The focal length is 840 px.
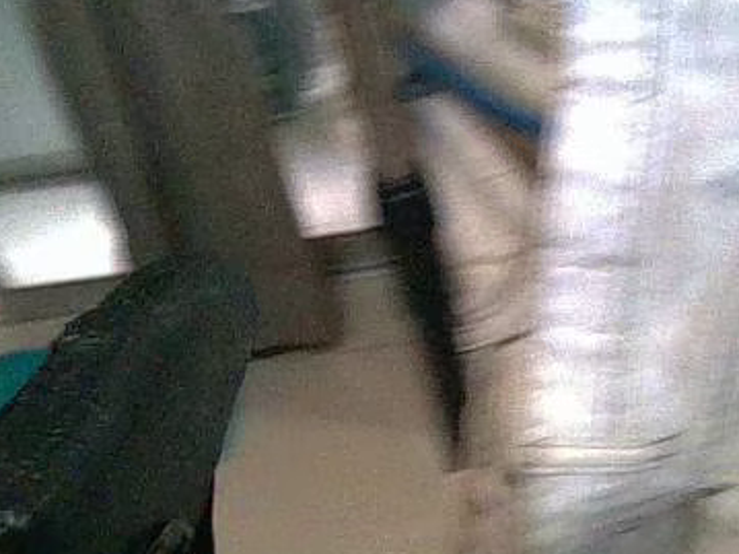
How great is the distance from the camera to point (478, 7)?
37.4cm

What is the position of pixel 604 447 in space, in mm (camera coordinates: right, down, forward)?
(85, 62, 299)

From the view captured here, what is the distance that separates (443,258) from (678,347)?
0.12 metres

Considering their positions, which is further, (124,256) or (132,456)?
(124,256)

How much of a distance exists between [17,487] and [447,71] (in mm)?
343

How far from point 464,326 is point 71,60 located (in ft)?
2.66

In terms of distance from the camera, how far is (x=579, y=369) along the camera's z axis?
0.964 ft

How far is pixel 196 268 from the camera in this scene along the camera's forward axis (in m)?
0.09

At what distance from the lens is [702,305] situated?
27.4 centimetres

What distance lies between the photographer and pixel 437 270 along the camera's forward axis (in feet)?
1.25

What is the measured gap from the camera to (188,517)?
0.08 m

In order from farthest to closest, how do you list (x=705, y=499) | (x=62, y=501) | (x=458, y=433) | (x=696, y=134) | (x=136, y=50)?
(x=136, y=50) > (x=458, y=433) > (x=705, y=499) > (x=696, y=134) > (x=62, y=501)

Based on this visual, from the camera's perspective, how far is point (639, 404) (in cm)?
29.4

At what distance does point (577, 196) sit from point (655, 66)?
4.8 cm

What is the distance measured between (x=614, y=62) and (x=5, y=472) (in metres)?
0.24

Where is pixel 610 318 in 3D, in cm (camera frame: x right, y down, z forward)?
(8.4, 1.4, 28.5)

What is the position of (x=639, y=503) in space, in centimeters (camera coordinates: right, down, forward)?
(10.2, 8.6, 31.1)

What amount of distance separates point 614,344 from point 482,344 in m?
0.13

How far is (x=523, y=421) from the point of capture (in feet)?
1.01

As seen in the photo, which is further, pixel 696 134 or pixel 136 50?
pixel 136 50

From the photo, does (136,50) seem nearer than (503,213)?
No

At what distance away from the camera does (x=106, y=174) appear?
1135mm

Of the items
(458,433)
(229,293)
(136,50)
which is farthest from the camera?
(136,50)
